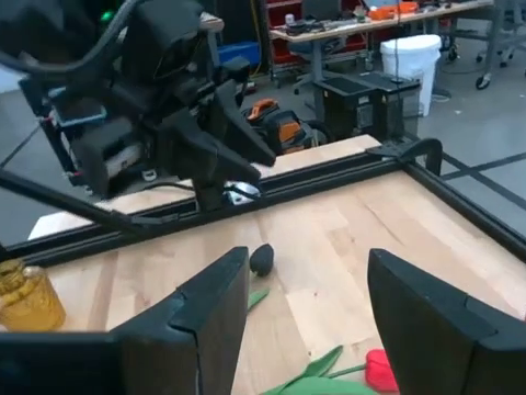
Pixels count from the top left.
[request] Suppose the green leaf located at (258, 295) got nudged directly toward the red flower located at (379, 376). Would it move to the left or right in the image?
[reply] Right
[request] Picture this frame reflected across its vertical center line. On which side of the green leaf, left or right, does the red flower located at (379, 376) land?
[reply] Left
